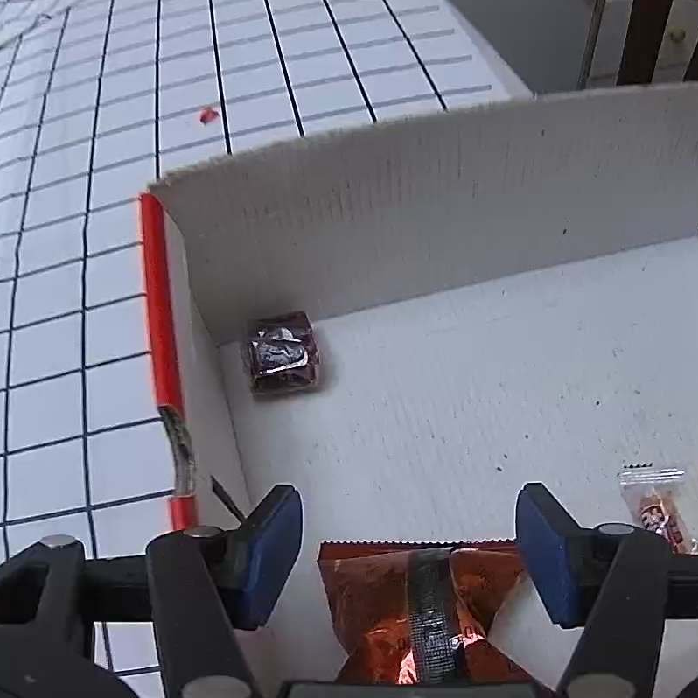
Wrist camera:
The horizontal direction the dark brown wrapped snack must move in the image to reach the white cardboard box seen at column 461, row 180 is right.
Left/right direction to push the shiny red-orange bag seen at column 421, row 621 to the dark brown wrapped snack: left.
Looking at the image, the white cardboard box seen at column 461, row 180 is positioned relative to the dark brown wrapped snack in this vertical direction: up.
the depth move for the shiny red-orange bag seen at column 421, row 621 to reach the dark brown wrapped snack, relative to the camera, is farther
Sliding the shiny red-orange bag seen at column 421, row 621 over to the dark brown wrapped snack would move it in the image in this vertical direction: up.
